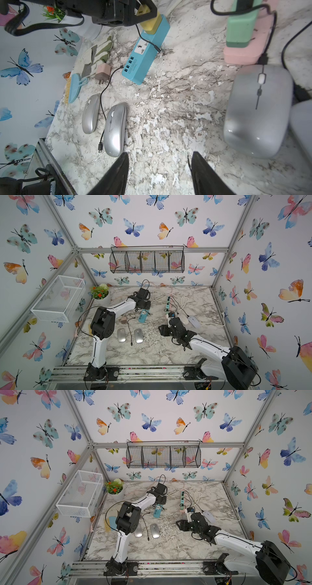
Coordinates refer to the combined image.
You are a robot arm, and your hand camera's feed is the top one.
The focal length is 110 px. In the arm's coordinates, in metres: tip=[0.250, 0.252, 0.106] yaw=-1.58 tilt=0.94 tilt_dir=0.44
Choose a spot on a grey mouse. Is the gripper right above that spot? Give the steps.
Grey mouse: at (257, 110)
Spot straight below the gripper: (188, 150)
Error right in the image: about 0.092 m
Error up in the image: about 0.047 m
Image right, in the arm's axes = (cos(yaw), sin(yaw)) = (cos(-1.58), sin(-1.58)) = (-0.009, -1.000)
Image up, in the arm's axes = (-sin(yaw), cos(yaw)) = (1.000, -0.009)
Move = error right * image right + error up * image up = 0.092 * (-0.009, -1.000) + 0.047 * (1.000, -0.009) = (0.046, -0.092) m
New position = tip + move = (0.250, 0.252) + (0.046, -0.092) = (0.296, 0.160) m
Length of the move = sqrt(0.046^2 + (-0.092)^2) = 0.103 m
Lined up (within 0.02 m)? 0.103 >= 0.02, so no
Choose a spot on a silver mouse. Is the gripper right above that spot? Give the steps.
Silver mouse: at (114, 130)
Spot straight below the gripper: (188, 150)
Error right in the image: about -0.152 m
Error up in the image: about 0.034 m
Image right, in the arm's axes = (cos(yaw), sin(yaw)) = (cos(-1.58), sin(-1.58)) = (-0.009, -1.000)
Image up, in the arm's axes = (-sin(yaw), cos(yaw)) = (1.000, -0.009)
Move = error right * image right + error up * image up = -0.152 * (-0.009, -1.000) + 0.034 * (1.000, -0.009) = (0.035, 0.152) m
New position = tip + move = (0.250, 0.252) + (0.035, 0.152) = (0.285, 0.404) m
Length of the move = sqrt(0.035^2 + 0.152^2) = 0.156 m
Lined up (within 0.02 m)? 0.156 >= 0.02, so no
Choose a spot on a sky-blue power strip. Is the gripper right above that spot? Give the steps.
Sky-blue power strip: at (148, 55)
Spot straight below the gripper: (188, 150)
Error right in the image: about -0.066 m
Error up in the image: about 0.181 m
Image right, in the arm's axes = (cos(yaw), sin(yaw)) = (cos(-1.58), sin(-1.58)) = (-0.009, -1.000)
Image up, in the arm's axes = (-sin(yaw), cos(yaw)) = (1.000, -0.009)
Move = error right * image right + error up * image up = -0.066 * (-0.009, -1.000) + 0.181 * (1.000, -0.009) = (0.182, 0.064) m
New position = tip + move = (0.250, 0.252) + (0.182, 0.064) = (0.432, 0.316) m
Length of the move = sqrt(0.182^2 + 0.064^2) = 0.193 m
Lined up (within 0.02 m)? 0.193 >= 0.02, so no
